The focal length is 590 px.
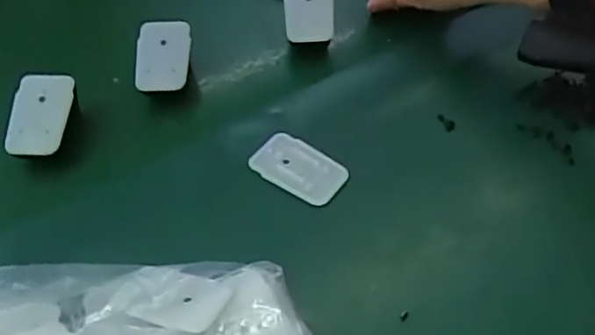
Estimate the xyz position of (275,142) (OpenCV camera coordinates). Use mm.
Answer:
(-17, -19, 457)

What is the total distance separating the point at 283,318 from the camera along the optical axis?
1.152 feet

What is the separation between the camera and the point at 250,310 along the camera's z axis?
35.5cm

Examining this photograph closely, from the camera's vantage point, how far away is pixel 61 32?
0.69 metres

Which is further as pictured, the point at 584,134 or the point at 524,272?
the point at 524,272

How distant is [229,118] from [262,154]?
0.181 feet

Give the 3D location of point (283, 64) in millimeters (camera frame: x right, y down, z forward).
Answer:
(-12, -88, 509)

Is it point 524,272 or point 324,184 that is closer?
point 324,184

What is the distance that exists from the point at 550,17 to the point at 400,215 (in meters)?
0.20

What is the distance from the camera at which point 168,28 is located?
490mm

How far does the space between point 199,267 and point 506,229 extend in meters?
0.28

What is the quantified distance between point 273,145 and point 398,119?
113mm

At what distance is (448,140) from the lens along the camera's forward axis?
47.9 centimetres

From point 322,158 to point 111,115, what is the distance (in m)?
0.18

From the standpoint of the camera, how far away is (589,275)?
0.51 meters

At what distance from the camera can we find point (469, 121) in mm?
483

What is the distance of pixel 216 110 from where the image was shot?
48.6 centimetres

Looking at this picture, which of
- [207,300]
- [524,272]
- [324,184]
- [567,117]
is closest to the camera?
[207,300]

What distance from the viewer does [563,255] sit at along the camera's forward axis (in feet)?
1.68

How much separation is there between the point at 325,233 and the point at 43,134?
0.797 feet

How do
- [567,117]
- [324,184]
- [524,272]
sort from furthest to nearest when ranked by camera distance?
[524,272], [567,117], [324,184]

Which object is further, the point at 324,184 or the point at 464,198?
the point at 464,198

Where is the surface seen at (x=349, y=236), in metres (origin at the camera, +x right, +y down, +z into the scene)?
(0.046, 0.061, 0.525)
